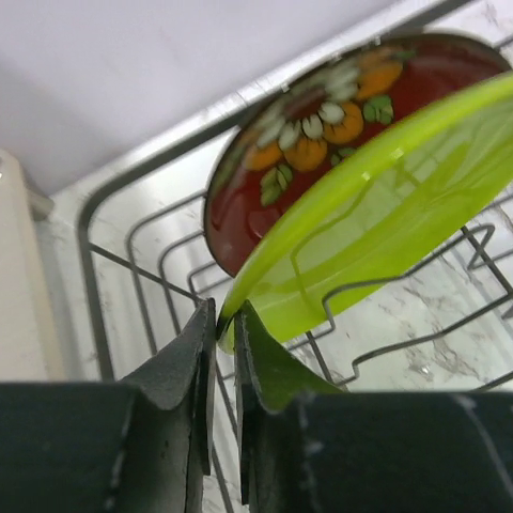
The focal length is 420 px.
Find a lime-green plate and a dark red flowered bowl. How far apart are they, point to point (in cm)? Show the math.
Lime-green plate: pixel (377, 213), depth ≈ 17.1 cm
Dark red flowered bowl: pixel (344, 102), depth ≈ 17.6 cm
Gap across the image ≈ 4.9 cm
Depth gap = 17.6 − 17.1 = 0.5 cm
Distance = √(gap across the image² + depth gap²) = √(4.9² + 0.5²) = 4.9 cm
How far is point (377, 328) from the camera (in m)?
0.26
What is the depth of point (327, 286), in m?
0.20
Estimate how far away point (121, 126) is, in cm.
36.9
